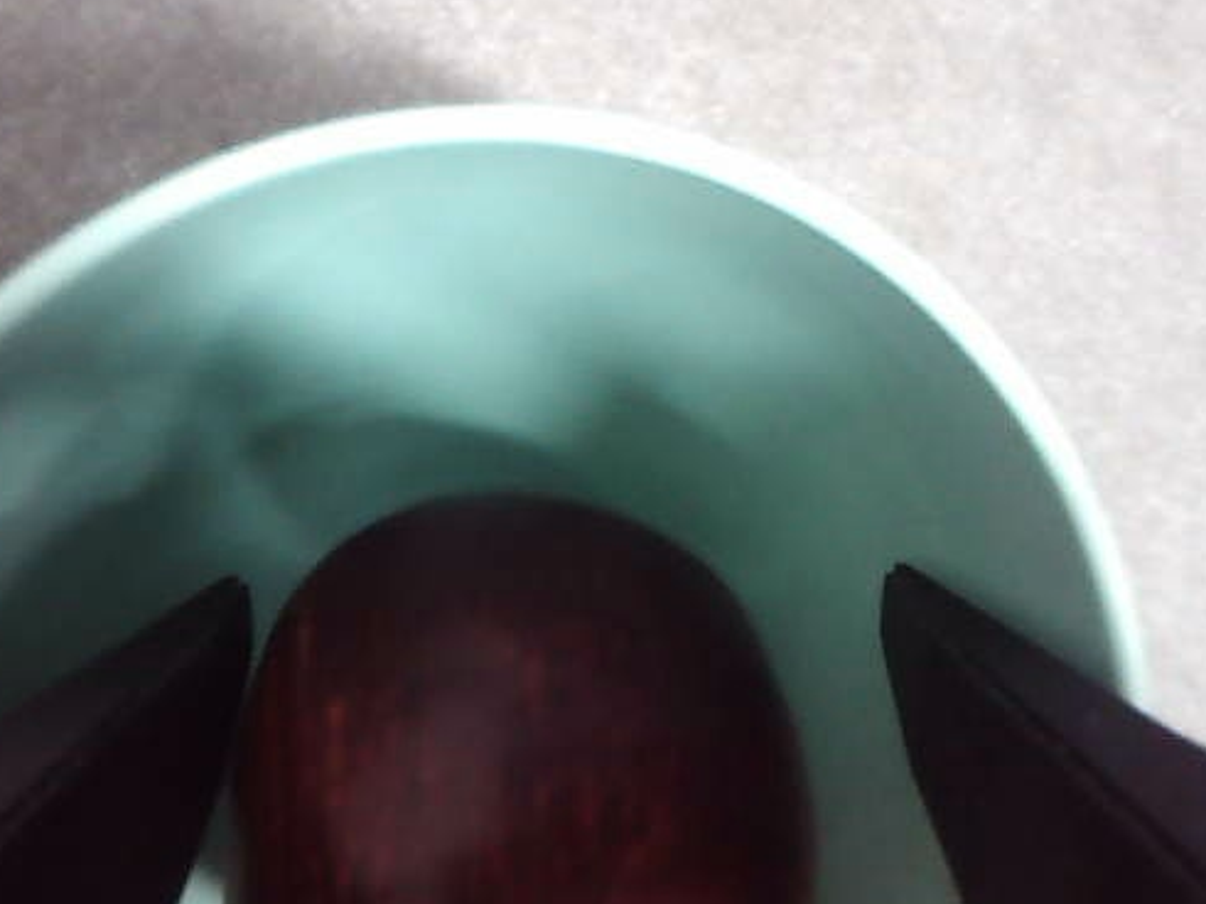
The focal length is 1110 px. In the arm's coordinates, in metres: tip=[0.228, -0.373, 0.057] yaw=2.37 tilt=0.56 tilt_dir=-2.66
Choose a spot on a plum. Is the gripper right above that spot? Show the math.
Plum: at (531, 716)
Spot straight below the gripper: (580, 603)
Gap right in the image ≈ -0.010 m
Gap up in the image ≈ -0.007 m
Image right, in the arm's axes = (cos(yaw), sin(yaw)) = (cos(2.37), sin(2.37)) = (-0.717, 0.697)
Image up, in the arm's axes = (-sin(yaw), cos(yaw)) = (-0.697, -0.717)
Move = gap right · image right + gap up · image up = -0.010 · (-0.717, 0.697) + (-0.007) · (-0.697, -0.717) = (0.012, -0.002) m
New position = tip + move = (0.228, -0.373) + (0.012, -0.002) = (0.240, -0.375) m
Distance to move = √(0.012² + (-0.002)²) = 0.012 m
Lined up (within 0.02 m)? 0.012 < 0.02, so yes
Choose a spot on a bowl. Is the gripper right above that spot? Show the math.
Bowl: at (507, 271)
Spot straight below the gripper: (580, 603)
Gap right in the image ≈ -0.008 m
Gap up in the image ≈ 0.038 m
Image right, in the arm's axes = (cos(yaw), sin(yaw)) = (cos(2.37), sin(2.37)) = (-0.717, 0.697)
Image up, in the arm's axes = (-sin(yaw), cos(yaw)) = (-0.697, -0.717)
Move = gap right · image right + gap up · image up = -0.008 · (-0.717, 0.697) + 0.038 · (-0.697, -0.717) = (-0.021, -0.033) m
New position = tip + move = (0.228, -0.373) + (-0.021, -0.033) = (0.207, -0.406) m
Distance to move = √((-0.021)² + (-0.033)²) = 0.039 m
Lined up (within 0.02 m)? 0.039 ≥ 0.02, so no
